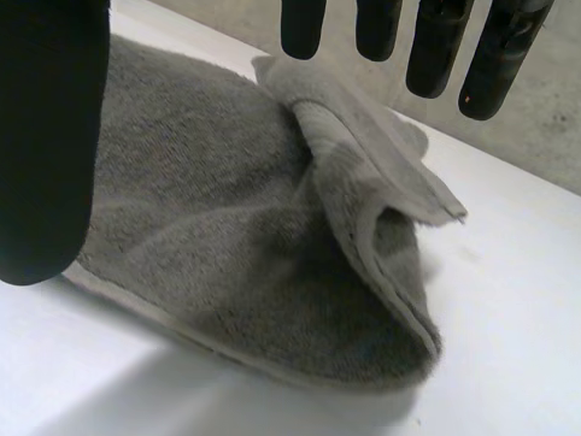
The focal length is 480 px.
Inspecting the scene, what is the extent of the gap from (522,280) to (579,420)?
0.12 m

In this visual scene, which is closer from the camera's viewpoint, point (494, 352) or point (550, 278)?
point (494, 352)

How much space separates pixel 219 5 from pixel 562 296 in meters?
0.68

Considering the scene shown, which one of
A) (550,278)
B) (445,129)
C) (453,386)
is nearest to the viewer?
(453,386)

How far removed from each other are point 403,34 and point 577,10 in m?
0.21

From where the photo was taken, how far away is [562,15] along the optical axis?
0.55m

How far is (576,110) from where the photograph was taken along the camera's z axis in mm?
573

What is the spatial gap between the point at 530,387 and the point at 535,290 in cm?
10.2

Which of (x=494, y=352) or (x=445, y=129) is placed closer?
(x=494, y=352)

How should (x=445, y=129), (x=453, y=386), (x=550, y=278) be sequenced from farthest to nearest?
(x=445, y=129) > (x=550, y=278) > (x=453, y=386)

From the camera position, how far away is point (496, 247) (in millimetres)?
367

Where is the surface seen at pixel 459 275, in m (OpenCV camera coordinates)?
(0.111, 0.037, 0.312)

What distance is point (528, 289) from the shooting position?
326 mm

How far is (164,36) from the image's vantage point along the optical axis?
0.68m

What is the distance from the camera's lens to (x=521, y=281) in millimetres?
333

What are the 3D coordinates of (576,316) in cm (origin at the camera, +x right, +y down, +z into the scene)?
(19.1, 6.5, 31.6)

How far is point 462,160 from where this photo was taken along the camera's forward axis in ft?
1.86

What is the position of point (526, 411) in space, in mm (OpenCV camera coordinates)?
(114, 93, 229)

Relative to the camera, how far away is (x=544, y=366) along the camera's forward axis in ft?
0.85

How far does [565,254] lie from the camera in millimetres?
405

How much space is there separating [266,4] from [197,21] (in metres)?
0.14

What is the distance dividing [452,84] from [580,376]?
0.46 metres
